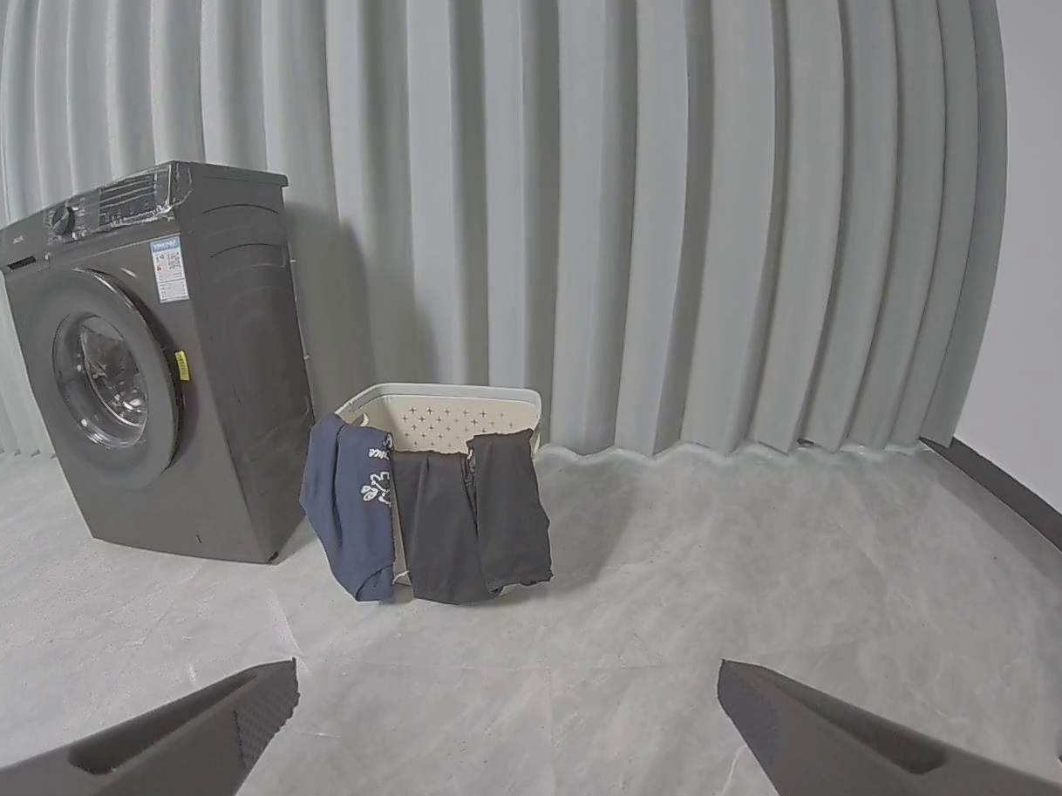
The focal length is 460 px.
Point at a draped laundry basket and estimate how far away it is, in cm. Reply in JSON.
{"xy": [428, 418], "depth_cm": 99.1}
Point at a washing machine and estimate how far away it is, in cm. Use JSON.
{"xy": [149, 288], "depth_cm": 66.7}
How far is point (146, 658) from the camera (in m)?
0.687
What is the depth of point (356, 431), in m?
0.748
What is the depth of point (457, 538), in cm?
75.3
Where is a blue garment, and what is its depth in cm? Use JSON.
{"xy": [347, 497], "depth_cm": 75.7}
